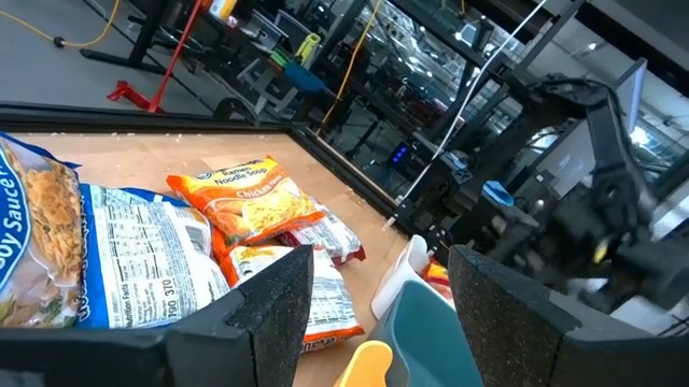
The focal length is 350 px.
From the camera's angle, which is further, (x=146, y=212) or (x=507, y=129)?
(x=507, y=129)

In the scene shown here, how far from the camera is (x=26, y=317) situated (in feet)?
0.591

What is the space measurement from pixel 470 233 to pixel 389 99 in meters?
2.345

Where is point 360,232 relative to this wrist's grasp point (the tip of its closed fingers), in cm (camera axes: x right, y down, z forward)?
(1.2, 4.5, 51.5)

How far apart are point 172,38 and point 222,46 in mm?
434

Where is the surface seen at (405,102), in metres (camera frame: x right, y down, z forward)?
(0.541, -0.888, 3.269)

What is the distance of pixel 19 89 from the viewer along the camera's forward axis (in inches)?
62.49

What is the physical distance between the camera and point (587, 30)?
9.363 ft

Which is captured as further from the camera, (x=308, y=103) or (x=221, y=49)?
(x=221, y=49)

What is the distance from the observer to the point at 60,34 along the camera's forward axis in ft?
7.241

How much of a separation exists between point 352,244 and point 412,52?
3.148 m

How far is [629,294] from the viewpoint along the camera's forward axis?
41.5 centimetres

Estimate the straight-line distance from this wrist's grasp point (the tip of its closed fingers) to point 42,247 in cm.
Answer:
20.1

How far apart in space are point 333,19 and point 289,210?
3170 mm

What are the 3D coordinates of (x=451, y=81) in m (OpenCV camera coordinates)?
(0.961, -1.073, 3.209)

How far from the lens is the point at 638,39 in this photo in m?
2.542

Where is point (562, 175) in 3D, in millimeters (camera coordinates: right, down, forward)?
(785, -78, 1263)

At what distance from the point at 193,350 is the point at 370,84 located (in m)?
3.436

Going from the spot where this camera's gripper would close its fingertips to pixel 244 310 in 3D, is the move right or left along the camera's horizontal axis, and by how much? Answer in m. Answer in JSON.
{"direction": "left", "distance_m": 0.029}

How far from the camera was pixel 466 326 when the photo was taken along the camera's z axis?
9.2 cm

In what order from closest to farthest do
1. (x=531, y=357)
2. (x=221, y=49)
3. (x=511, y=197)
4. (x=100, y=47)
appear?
(x=531, y=357) → (x=511, y=197) → (x=100, y=47) → (x=221, y=49)

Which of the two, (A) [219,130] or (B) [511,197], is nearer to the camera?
(A) [219,130]

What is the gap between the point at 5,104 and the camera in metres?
0.308

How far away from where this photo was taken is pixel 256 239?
0.357 metres

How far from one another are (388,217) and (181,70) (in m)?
2.852

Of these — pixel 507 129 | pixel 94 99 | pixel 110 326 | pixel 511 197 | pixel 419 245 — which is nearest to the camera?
pixel 110 326

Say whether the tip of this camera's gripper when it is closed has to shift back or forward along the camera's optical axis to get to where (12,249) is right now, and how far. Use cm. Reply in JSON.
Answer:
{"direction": "forward", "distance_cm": 6.9}
